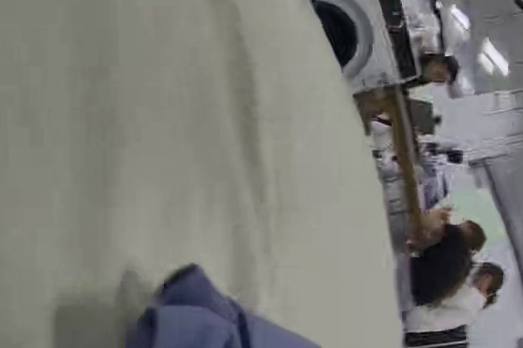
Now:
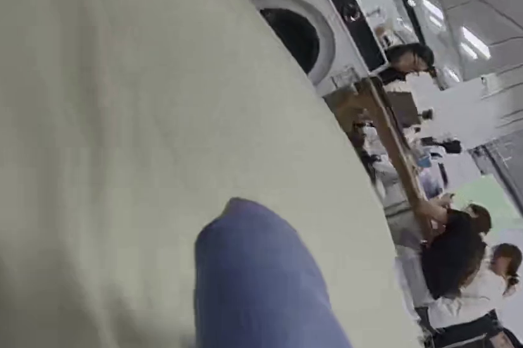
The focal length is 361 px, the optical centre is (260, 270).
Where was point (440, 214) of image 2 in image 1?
[437, 226]
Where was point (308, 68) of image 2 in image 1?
[343, 63]
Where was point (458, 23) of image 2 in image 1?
[482, 35]
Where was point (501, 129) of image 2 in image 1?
[504, 146]
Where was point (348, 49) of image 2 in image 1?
[384, 54]
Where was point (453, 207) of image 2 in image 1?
[450, 221]
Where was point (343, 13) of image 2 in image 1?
[388, 19]
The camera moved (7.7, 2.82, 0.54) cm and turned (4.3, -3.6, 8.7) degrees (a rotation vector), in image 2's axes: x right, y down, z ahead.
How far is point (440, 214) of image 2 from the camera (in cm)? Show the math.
Match in image 1: (437, 226)
Lens distortion: too large to triangulate
Estimated depth: about 174.5 cm
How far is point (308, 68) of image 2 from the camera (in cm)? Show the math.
Match in image 1: (343, 63)
Lens distortion: too large to triangulate
Estimated depth: about 129.7 cm
